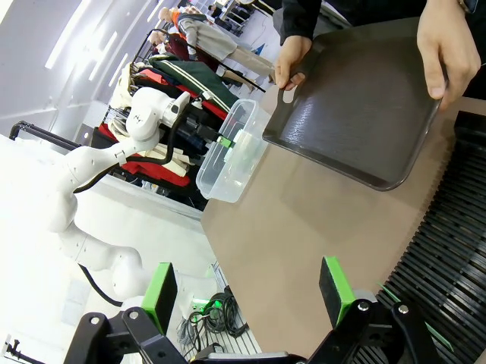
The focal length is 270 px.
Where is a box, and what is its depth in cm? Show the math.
Position in the image: (228, 155)
Edge pixels: (211, 198), (259, 107)
Size in pixels = √((259 - 211)² + (198 - 107)²) = 103 px
Physical size ≈ 29.9 cm
Distance = focal length × physical size / size in pixels = 270 × 29.9 / 103 = 78.4 cm
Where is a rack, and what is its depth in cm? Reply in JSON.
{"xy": [456, 251], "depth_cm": 26.2}
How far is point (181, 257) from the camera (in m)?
2.12
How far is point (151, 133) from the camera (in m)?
0.78
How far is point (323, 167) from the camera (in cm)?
57.8
